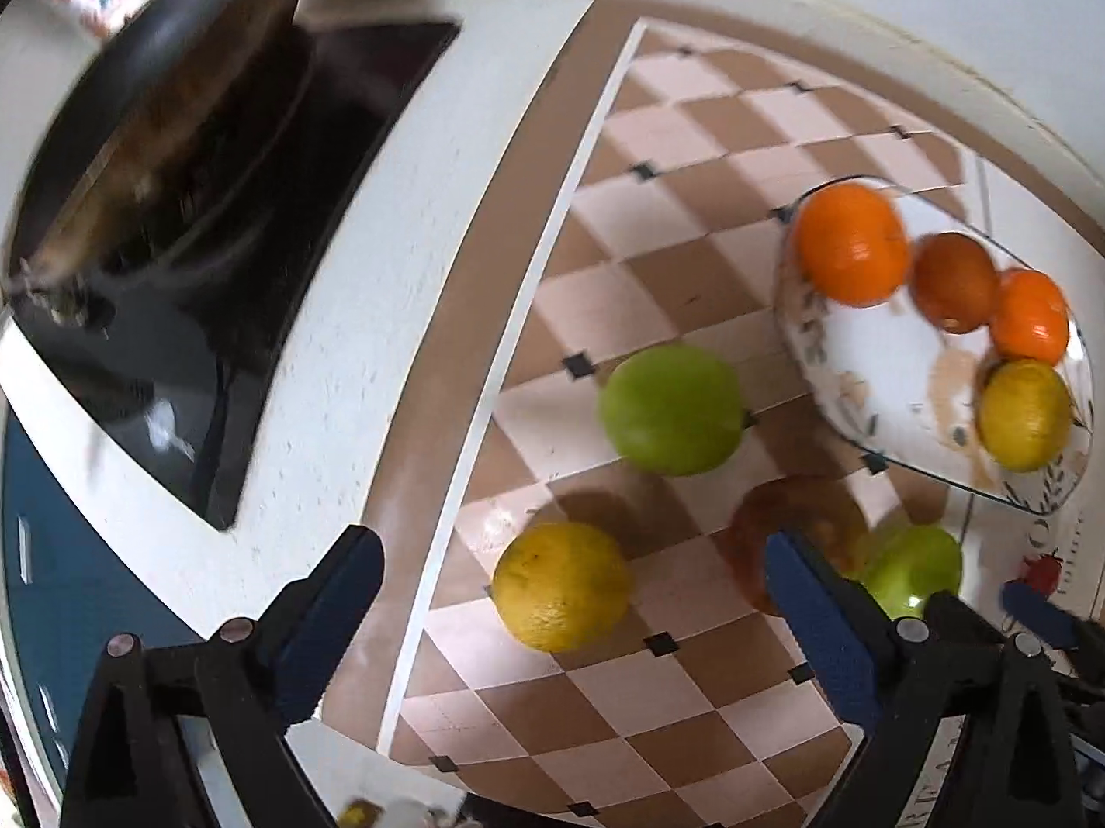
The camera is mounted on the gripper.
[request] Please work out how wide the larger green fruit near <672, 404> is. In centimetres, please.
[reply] 6.0 centimetres
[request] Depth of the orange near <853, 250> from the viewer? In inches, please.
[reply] 7.1 inches
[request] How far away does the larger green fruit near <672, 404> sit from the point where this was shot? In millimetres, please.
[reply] 182 millimetres
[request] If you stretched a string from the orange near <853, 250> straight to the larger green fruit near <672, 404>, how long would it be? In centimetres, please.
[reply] 11.2 centimetres
